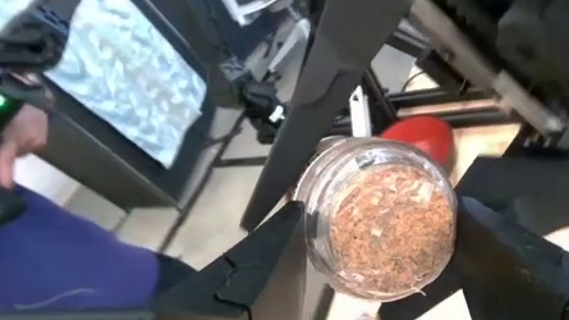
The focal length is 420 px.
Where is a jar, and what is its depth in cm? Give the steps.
Pixel: (374, 192)
Endpoints: (370, 299), (377, 138)
Size in the image = √((377 − 370)² + (299 − 138)²) = 161 px
Physical size ≈ 4.0 cm
Distance = focal length × physical size ÷ size in the image = 420 × 4.0 ÷ 161 = 10.4 cm
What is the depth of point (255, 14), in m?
2.489
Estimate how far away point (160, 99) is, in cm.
236.2
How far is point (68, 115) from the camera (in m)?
1.863
